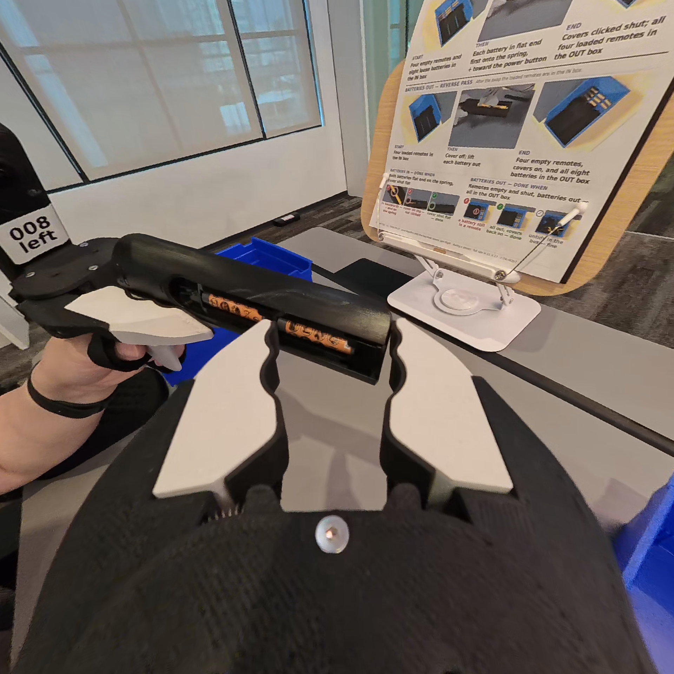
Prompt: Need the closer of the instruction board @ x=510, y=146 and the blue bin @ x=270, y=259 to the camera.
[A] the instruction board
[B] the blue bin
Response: A

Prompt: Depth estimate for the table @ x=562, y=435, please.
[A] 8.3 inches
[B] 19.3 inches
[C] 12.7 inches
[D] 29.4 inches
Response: C

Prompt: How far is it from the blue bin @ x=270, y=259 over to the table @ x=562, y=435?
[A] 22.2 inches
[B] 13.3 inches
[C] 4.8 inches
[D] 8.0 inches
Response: A

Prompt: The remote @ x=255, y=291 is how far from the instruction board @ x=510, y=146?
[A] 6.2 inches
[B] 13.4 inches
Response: B

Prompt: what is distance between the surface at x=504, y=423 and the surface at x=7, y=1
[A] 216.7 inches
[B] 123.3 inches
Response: B

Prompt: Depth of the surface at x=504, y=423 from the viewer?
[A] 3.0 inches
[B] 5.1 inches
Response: A

